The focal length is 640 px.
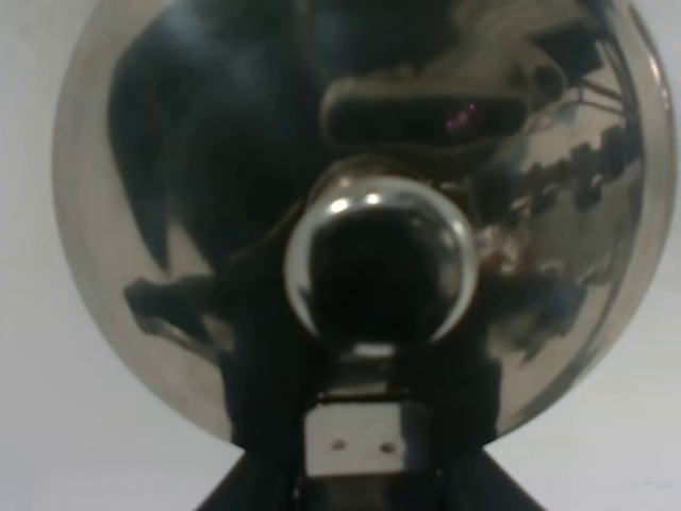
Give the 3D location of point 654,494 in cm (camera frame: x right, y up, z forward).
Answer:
(11.7, -8.9, 24.7)

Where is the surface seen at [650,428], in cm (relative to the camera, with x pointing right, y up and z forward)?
(10.8, -6.0, 23.1)

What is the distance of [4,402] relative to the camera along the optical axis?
0.875ft

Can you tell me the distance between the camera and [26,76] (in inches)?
10.52

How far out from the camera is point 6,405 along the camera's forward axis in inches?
10.51

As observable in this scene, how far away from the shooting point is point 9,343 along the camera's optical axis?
26.2 centimetres

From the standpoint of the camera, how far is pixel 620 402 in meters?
0.232

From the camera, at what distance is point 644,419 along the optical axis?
23.1 cm

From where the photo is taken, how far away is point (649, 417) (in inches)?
9.01

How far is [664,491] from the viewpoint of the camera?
0.801 ft

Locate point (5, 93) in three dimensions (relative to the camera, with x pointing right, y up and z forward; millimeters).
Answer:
(-140, 68, 267)

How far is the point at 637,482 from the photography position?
0.249 metres
